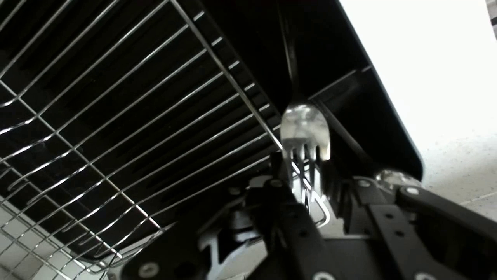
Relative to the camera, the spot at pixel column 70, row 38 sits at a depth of 26.8 cm.
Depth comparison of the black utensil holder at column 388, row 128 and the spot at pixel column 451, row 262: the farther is the black utensil holder at column 388, row 128.
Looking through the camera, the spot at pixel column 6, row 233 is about 37.2 cm away.
